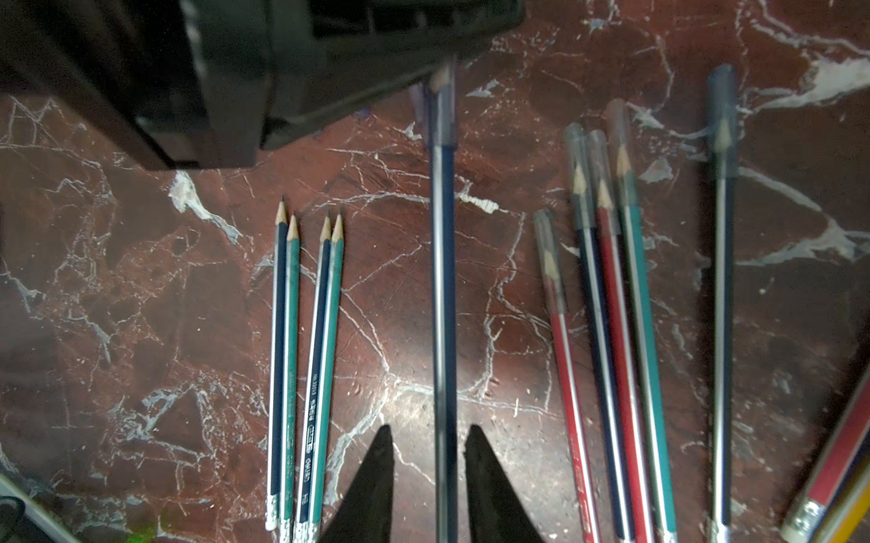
in-plane offset from the gripper's centerline to the red pencil @ x=554, y=291: 59 mm right and 13 mm up.
the red pencil @ x=554, y=291 distance from viewpoint: 146 mm.
